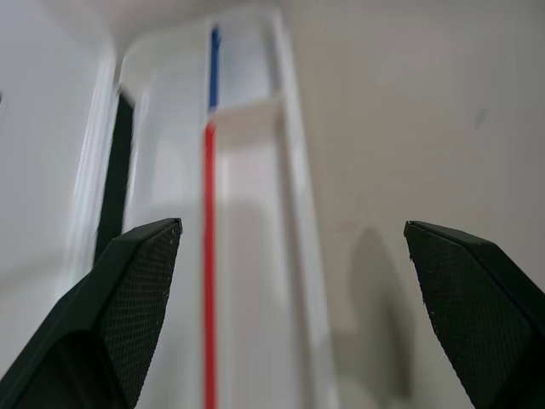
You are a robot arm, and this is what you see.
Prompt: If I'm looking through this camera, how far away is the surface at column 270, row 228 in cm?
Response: around 14.8 centimeters

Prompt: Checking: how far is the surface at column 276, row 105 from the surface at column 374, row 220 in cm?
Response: around 8.0 centimeters

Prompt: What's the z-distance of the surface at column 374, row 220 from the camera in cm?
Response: around 13.7 centimeters

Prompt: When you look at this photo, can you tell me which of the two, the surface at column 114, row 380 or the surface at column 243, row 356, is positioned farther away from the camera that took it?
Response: the surface at column 243, row 356

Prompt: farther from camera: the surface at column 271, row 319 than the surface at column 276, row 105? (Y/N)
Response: N

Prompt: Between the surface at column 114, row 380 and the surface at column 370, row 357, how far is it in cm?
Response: around 8.9 centimeters

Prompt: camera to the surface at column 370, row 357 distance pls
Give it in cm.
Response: around 11.9 centimeters

